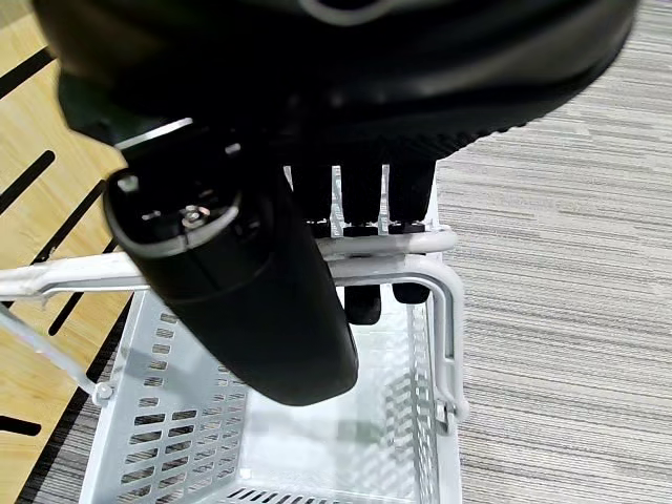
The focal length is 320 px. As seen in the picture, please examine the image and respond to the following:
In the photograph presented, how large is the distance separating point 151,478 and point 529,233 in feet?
2.927

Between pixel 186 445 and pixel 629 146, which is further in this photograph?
pixel 629 146

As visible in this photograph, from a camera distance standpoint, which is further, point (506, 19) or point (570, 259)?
point (570, 259)

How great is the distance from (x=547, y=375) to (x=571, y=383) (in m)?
0.042

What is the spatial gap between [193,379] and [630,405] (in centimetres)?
72.8

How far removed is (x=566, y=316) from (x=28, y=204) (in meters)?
0.955

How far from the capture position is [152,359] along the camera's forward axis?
27.4 cm

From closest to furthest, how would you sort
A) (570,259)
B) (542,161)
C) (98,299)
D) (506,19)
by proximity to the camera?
(506,19), (98,299), (570,259), (542,161)

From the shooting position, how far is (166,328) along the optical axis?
281 millimetres

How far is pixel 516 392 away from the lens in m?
0.582

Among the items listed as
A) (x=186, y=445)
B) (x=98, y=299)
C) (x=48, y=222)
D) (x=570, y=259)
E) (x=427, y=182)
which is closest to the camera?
(x=427, y=182)

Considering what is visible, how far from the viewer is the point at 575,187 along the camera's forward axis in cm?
91.5

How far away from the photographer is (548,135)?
1.069m

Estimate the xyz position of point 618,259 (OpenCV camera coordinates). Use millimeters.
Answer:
(681, -5, 757)

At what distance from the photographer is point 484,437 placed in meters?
0.541

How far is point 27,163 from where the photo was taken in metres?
0.415

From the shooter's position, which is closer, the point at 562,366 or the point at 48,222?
the point at 48,222

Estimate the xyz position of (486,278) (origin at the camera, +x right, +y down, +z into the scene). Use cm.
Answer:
(35.2, 3.9, 73.4)

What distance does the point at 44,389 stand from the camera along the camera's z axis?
18.64 inches

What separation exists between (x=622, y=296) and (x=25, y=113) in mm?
1108

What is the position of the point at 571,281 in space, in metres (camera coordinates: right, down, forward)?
(0.541, 0.046, 0.723)

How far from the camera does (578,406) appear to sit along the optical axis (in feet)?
1.852

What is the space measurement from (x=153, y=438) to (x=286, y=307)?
0.280 m
